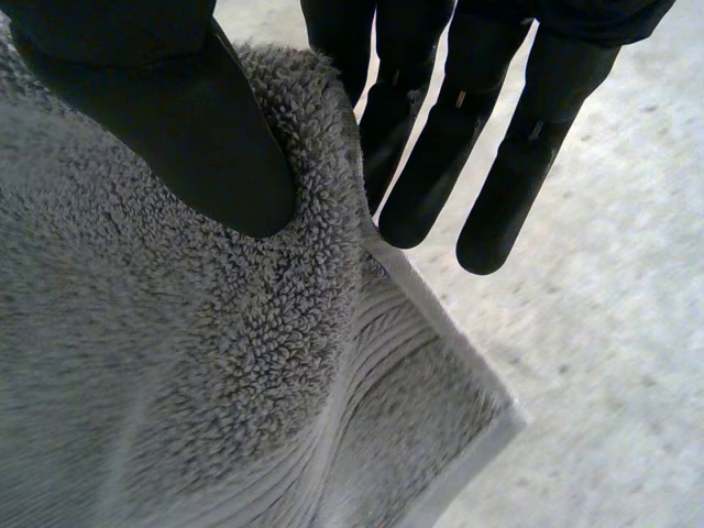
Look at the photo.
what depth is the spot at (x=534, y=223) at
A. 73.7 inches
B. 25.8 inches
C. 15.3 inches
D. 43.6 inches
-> B. 25.8 inches
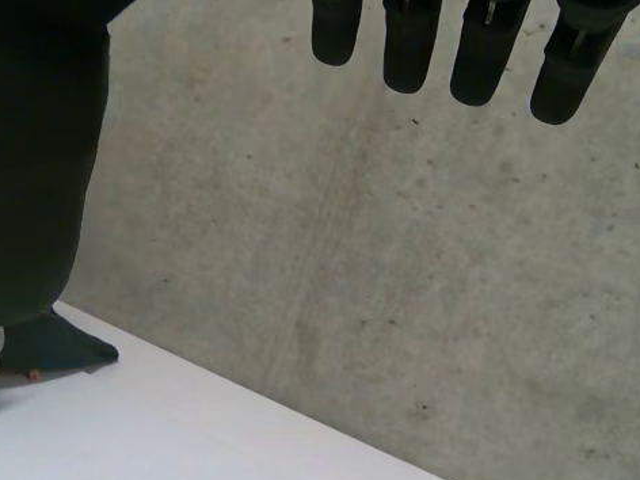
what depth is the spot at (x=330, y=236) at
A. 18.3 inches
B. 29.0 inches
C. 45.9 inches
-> B. 29.0 inches
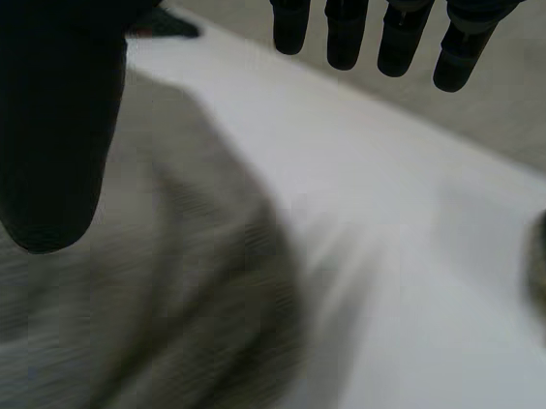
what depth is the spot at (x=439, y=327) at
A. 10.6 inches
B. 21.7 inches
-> A. 10.6 inches
